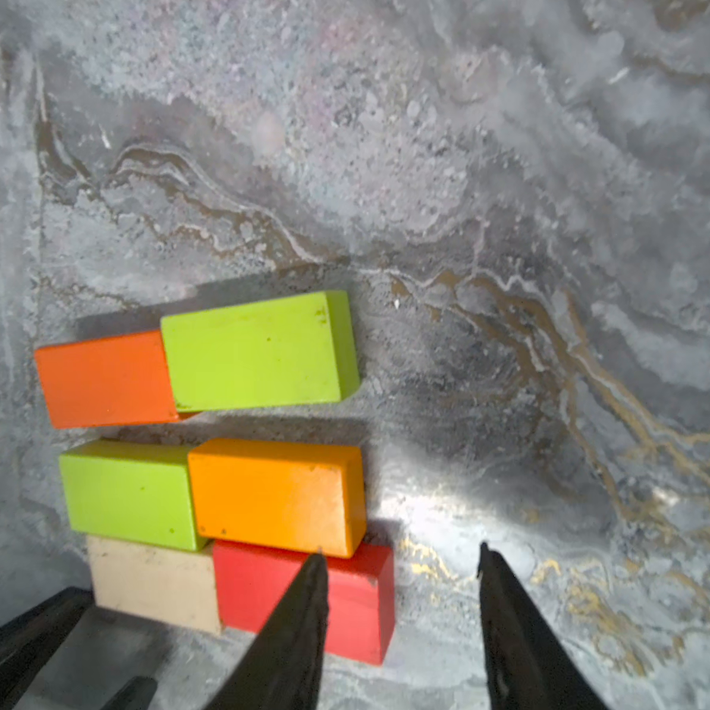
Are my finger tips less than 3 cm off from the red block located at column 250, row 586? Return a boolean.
False

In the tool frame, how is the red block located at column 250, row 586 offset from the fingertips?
5.3 cm to the left / 3.8 cm down / 2.3 cm forward

